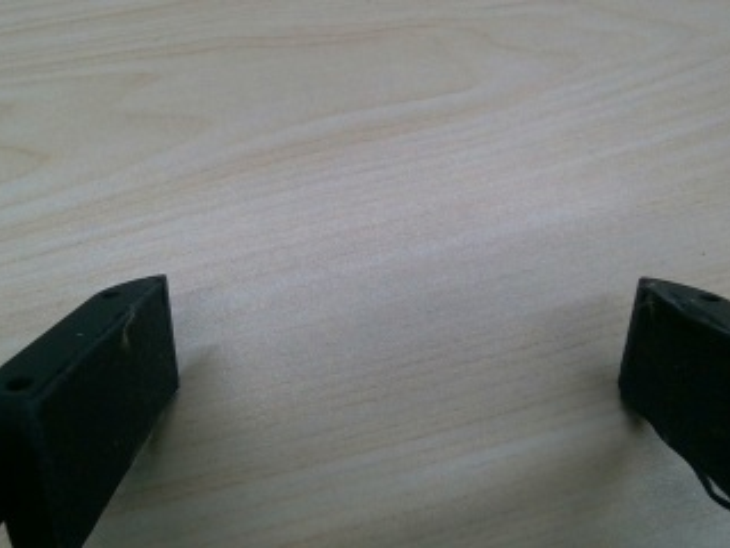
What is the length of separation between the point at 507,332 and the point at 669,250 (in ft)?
0.151

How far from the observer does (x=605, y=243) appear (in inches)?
4.69

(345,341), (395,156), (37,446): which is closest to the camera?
(37,446)

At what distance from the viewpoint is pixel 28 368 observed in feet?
0.199

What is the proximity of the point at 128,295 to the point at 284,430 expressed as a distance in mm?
41

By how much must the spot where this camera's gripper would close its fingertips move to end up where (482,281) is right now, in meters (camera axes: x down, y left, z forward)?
(-0.005, -0.019, 0.001)

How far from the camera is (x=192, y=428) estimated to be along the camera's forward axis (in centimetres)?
9.9

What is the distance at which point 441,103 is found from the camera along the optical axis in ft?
0.450

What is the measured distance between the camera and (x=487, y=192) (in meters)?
0.125

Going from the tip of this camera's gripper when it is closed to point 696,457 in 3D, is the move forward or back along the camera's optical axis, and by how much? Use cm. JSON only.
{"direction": "back", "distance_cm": 3.6}

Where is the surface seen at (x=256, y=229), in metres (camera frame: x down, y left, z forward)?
(-0.011, 0.026, 0.119)

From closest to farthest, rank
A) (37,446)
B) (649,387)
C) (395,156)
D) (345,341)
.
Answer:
(37,446)
(649,387)
(345,341)
(395,156)

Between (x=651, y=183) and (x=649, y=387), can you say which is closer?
(x=649, y=387)

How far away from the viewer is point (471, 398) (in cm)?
10.3

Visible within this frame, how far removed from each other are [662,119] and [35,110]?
6.78 inches

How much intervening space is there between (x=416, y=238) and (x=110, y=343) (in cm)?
7.2

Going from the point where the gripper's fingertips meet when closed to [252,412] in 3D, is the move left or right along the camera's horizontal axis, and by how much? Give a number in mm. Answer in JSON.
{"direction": "left", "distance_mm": 31}

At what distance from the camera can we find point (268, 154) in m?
0.129

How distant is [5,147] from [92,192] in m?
0.031

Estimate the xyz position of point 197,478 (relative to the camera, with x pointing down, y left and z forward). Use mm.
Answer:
(40, 33, 95)

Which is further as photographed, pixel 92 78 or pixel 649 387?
pixel 92 78

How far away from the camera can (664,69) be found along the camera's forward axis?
0.467 ft

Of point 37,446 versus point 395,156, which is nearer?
point 37,446

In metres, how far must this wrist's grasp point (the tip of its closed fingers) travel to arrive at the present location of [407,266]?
0.009

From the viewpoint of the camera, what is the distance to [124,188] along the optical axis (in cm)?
12.4

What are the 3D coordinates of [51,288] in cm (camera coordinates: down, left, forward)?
(0.3, 7.2, 11.1)

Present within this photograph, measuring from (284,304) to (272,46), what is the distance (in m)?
0.084
